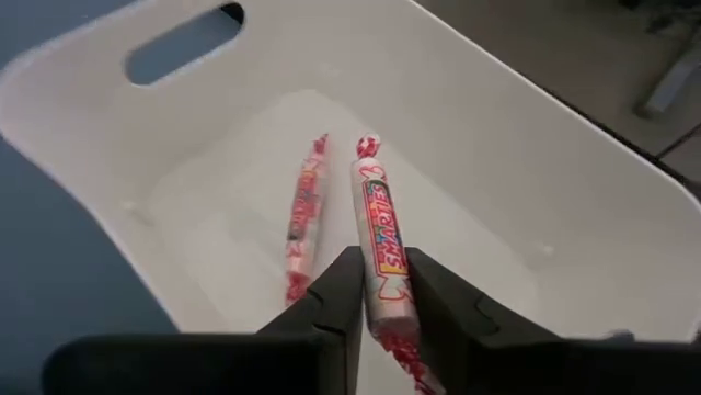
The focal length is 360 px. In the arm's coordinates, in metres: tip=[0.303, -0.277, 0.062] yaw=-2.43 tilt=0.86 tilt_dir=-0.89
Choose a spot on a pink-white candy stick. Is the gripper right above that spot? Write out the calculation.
Pink-white candy stick: pixel (383, 258)
Spot straight below the gripper: (387, 259)
Error right in the picture ≈ -0.003 m
Error up in the picture ≈ -0.004 m
Picture right, in the arm's axes = (cos(yaw), sin(yaw)) = (cos(-2.43), sin(-2.43)) = (-0.757, -0.653)
Picture up, in the arm's axes = (-sin(yaw), cos(yaw)) = (0.653, -0.757)
Move = error right × picture right + error up × picture up = -0.003 × (-0.757, -0.653) + (-0.004) × (0.653, -0.757) = (0.000, 0.005) m
Goal = tip + move = (0.303, -0.277) + (0.000, 0.005) = (0.303, -0.272) m
Distance to move = √(0.000² + 0.005²) = 0.005 m
Lined up (within 0.02 m)? 0.005 < 0.02, so yes
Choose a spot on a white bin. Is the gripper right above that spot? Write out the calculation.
White bin: pixel (526, 177)
Spot straight below the gripper: (387, 259)
Error right in the picture ≈ 0.061 m
Error up in the picture ≈ 0.041 m
Picture right, in the arm's axes = (cos(yaw), sin(yaw)) = (cos(-2.43), sin(-2.43)) = (-0.757, -0.653)
Picture up, in the arm's axes = (-sin(yaw), cos(yaw)) = (0.653, -0.757)
Move = error right × picture right + error up × picture up = 0.061 × (-0.757, -0.653) + 0.041 × (0.653, -0.757) = (-0.019, -0.071) m
Goal = tip + move = (0.303, -0.277) + (-0.019, -0.071) = (0.284, -0.348) m
Distance to move = √((-0.019)² + (-0.071)²) = 0.073 m
Lined up (within 0.02 m)? 0.073 ≥ 0.02, so no
